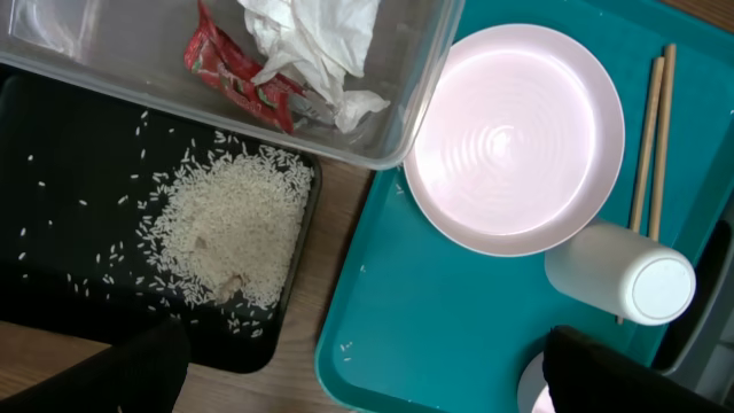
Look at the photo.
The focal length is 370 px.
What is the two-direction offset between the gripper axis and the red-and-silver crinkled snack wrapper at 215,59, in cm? Left: 10.5 cm and up: 5.2 cm
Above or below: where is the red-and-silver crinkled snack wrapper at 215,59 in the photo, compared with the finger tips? Above
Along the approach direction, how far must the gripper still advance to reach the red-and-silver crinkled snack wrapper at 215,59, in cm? 20.1 cm
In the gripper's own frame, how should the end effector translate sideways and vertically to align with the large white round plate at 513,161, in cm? Right: 12.5 cm and down: 3.3 cm
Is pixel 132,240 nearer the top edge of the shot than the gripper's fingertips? Yes
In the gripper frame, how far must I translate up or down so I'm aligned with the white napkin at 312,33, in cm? Up: 6.7 cm
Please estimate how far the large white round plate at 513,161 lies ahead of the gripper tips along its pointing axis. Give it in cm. 23.5 cm
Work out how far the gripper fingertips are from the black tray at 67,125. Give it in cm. 32.5 cm
